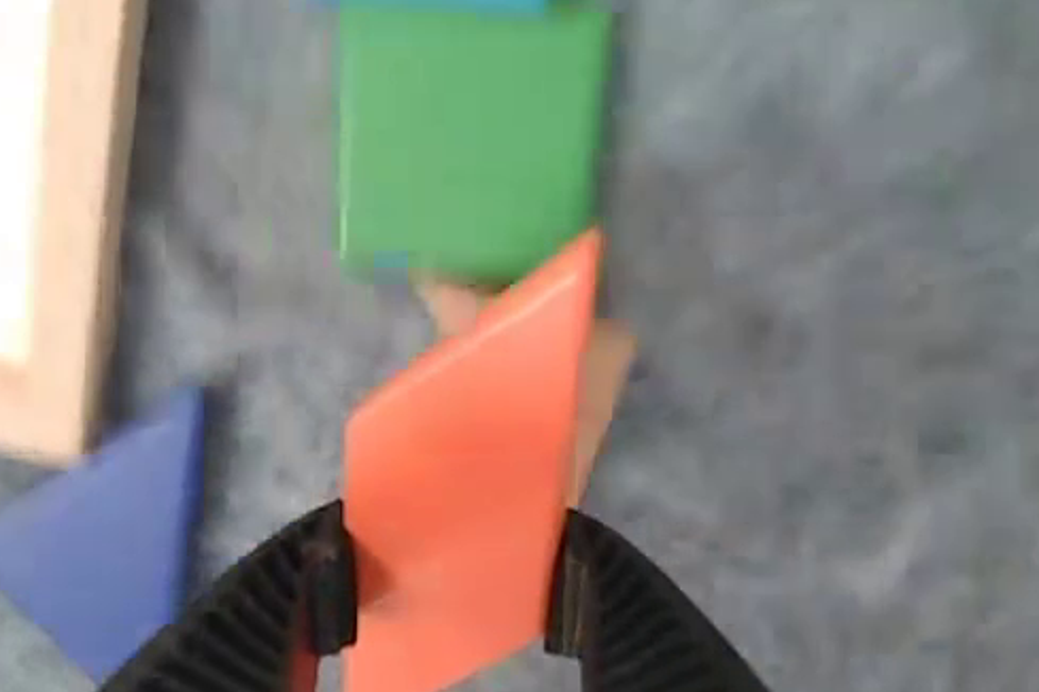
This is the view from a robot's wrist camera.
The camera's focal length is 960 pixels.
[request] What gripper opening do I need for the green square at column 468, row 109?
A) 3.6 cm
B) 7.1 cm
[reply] A) 3.6 cm
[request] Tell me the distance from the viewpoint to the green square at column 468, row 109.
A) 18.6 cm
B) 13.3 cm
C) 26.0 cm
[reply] B) 13.3 cm
